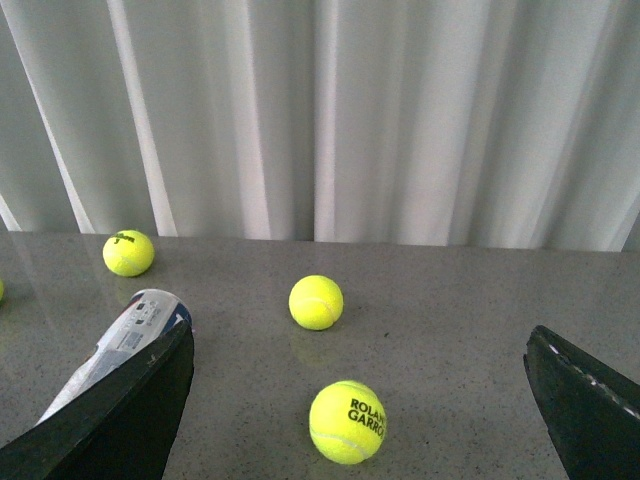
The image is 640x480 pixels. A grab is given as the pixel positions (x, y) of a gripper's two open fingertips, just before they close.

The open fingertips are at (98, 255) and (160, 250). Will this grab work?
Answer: Yes

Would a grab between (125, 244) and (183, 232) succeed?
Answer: No

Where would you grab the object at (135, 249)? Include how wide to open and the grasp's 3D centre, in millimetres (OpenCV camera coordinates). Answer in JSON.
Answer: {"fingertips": [[102, 265], [155, 245]], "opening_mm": 81, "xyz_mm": [-282, 15, 588]}

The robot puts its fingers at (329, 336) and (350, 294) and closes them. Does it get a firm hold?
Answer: No

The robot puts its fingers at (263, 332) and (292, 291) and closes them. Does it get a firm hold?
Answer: No

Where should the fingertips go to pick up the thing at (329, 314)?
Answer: [[286, 300], [346, 309]]

